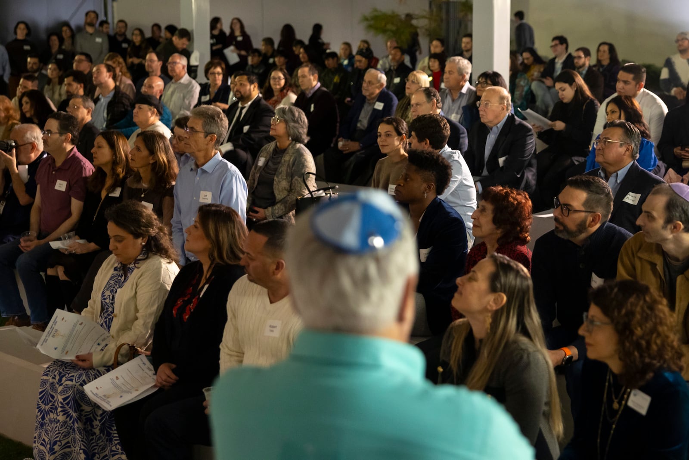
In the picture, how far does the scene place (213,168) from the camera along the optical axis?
4.45 m

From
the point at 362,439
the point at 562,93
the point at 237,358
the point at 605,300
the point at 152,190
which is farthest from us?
the point at 562,93

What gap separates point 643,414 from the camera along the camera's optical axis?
1.98 m

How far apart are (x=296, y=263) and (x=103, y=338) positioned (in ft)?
9.14

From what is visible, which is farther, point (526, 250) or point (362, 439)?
point (526, 250)

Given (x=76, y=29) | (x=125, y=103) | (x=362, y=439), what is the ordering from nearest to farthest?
(x=362, y=439)
(x=125, y=103)
(x=76, y=29)

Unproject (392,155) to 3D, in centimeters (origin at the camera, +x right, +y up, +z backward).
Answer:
(32, 50, -509)

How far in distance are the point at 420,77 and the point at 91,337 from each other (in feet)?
14.2

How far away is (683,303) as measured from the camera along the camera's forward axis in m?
2.76

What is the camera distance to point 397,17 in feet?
43.9

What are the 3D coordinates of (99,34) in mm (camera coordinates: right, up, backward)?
(-4182, 3332, -13000)

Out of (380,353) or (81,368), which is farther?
(81,368)

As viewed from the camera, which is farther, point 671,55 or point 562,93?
point 671,55

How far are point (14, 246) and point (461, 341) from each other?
3.76 metres

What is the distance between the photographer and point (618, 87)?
5.86 metres

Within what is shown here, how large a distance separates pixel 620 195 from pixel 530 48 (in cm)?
683

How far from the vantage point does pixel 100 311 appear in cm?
361

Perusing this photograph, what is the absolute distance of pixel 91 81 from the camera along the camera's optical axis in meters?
9.02

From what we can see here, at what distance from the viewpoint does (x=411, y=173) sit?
3848 millimetres

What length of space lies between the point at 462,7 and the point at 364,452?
12.5 metres

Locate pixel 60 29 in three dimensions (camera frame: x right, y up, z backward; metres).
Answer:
(-5.33, 3.75, -14.27)

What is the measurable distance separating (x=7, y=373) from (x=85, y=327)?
0.59 meters

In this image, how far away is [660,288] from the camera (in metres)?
2.90
